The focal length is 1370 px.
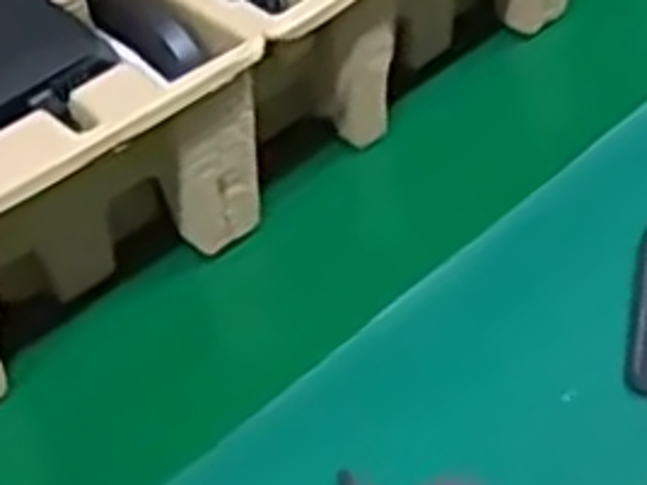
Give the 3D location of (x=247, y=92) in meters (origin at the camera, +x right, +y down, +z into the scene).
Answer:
(-0.033, -0.064, 0.591)

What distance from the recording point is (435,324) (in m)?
0.599

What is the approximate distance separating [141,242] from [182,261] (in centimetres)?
2.2

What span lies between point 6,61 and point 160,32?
0.067m

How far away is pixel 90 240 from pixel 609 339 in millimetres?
232

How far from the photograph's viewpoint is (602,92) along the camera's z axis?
2.591 ft

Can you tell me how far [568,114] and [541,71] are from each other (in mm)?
33

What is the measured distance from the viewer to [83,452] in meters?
0.627

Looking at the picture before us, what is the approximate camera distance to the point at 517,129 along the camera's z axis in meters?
0.757

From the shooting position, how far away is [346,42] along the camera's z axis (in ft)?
2.069

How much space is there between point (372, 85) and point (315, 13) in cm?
7.5

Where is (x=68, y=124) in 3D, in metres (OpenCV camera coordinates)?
(-0.102, -0.048, 0.556)

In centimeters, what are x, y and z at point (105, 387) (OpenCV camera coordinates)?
(-10.0, 6.6, 63.2)

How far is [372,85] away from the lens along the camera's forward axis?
25.94 inches

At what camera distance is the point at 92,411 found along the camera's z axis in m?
0.630

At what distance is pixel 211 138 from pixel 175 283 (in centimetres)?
8.4

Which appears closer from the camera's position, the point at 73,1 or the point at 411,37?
the point at 73,1

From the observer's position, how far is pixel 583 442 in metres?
0.549

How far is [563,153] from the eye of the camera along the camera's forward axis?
0.774 meters
